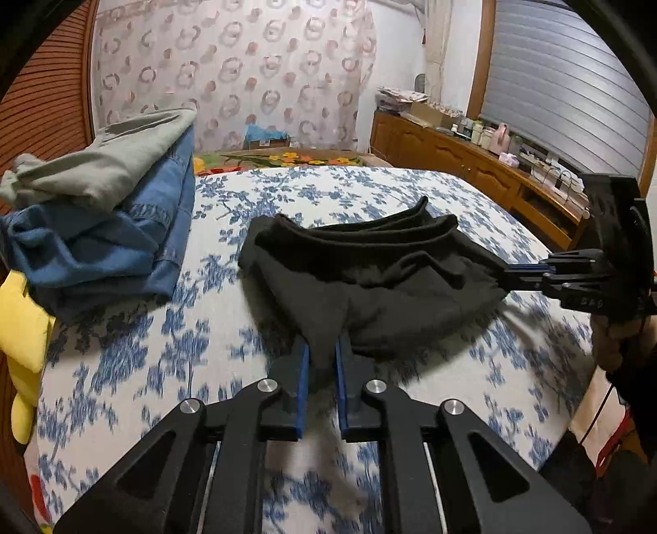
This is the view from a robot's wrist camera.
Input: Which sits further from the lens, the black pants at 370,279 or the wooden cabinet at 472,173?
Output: wooden cabinet
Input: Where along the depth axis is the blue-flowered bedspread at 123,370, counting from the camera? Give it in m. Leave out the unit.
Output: 0.115
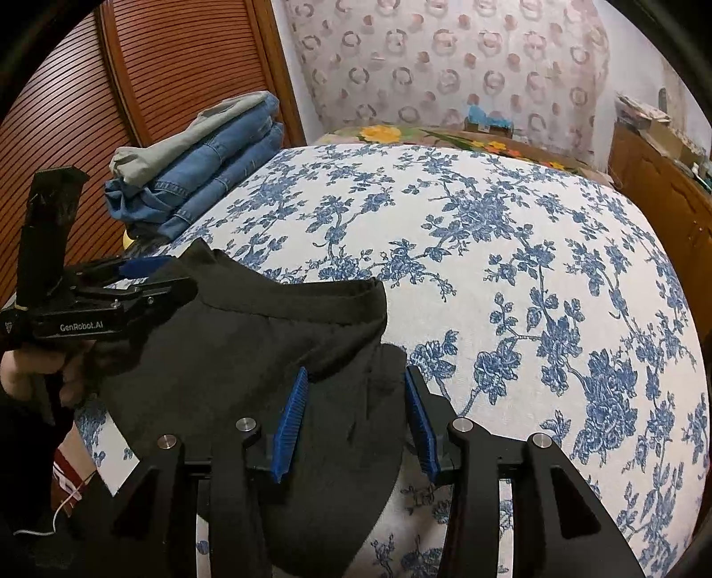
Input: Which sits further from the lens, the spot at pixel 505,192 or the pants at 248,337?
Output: spot at pixel 505,192
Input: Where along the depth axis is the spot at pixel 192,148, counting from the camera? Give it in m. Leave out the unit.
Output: 0.250
